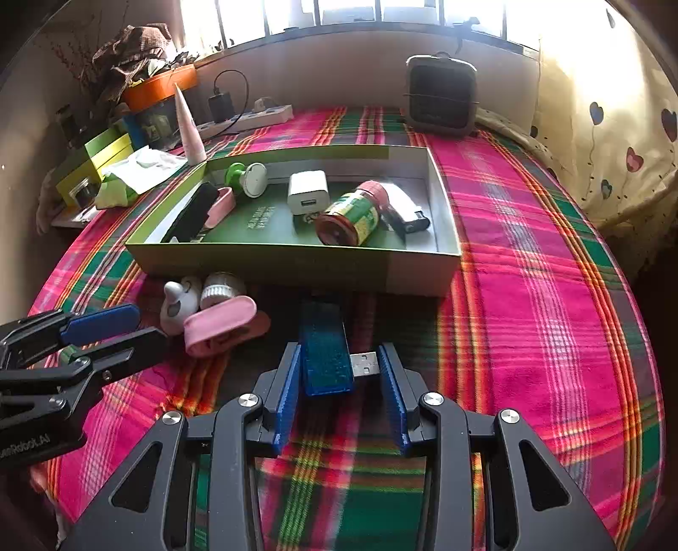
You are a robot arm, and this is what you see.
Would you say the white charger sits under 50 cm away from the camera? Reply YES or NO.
YES

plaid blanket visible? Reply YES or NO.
YES

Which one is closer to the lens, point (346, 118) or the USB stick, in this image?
The USB stick

